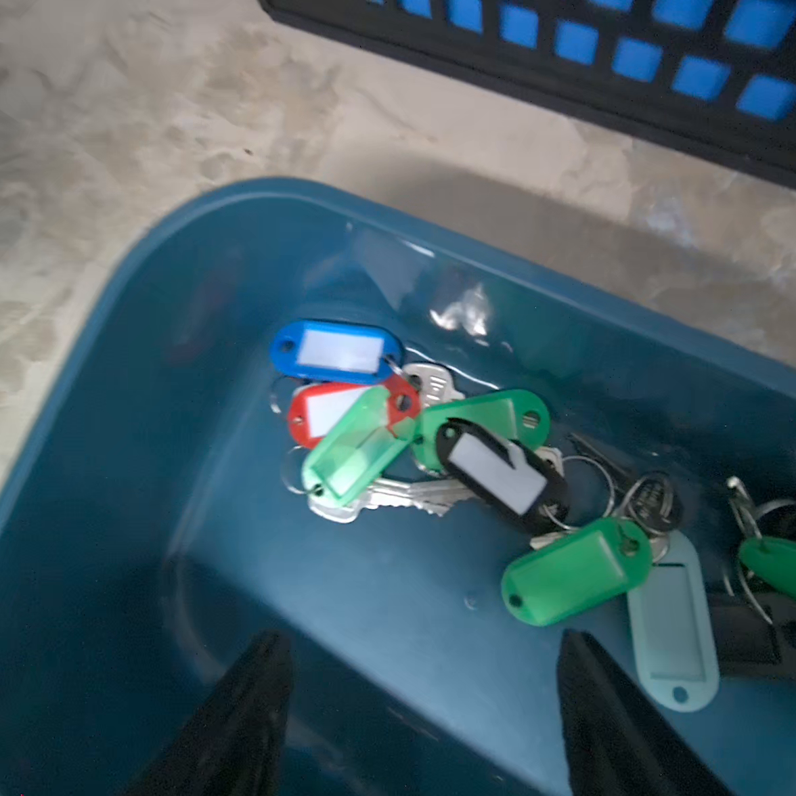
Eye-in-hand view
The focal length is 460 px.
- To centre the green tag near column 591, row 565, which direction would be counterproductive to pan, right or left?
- left
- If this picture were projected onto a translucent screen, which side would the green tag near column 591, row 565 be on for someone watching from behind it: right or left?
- left
